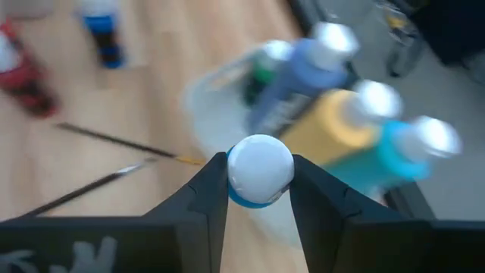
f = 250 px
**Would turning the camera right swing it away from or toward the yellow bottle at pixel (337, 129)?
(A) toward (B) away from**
A

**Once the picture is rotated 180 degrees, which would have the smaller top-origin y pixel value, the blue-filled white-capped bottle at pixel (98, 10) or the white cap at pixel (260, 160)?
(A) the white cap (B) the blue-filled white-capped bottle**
A

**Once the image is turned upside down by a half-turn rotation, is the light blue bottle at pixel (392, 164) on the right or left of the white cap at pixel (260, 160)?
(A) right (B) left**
B

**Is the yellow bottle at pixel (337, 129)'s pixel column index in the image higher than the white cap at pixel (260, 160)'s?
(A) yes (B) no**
A

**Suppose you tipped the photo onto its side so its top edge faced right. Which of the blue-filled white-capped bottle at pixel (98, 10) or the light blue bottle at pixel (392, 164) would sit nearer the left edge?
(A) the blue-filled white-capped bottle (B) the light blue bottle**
B

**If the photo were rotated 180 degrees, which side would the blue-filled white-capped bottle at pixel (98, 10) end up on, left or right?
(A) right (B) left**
A

